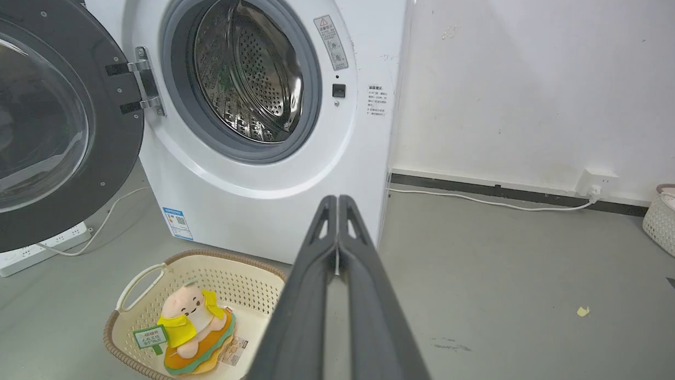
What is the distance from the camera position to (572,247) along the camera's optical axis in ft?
2.662

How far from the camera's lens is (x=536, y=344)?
0.573m

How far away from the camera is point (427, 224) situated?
2.969 ft

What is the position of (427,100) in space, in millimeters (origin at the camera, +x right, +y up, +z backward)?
(304, 305, -911)

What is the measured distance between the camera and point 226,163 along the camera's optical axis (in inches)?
23.95

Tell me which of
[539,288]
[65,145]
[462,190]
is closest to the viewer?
[65,145]

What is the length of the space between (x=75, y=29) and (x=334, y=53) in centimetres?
43.7

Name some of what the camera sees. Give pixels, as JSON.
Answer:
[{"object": "white power strip", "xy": [38, 250]}]

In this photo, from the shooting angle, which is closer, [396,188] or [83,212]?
[83,212]

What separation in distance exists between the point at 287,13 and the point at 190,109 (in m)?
0.307

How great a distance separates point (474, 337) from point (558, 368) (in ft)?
0.537

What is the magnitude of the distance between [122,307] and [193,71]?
1.618 ft

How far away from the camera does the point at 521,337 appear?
1.930ft

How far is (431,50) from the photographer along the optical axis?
2.728 feet

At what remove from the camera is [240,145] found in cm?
60.8

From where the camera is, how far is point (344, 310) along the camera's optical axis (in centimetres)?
61.3

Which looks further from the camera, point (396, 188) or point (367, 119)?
point (396, 188)

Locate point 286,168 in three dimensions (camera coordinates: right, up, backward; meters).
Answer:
(-0.108, 0.047, -0.570)
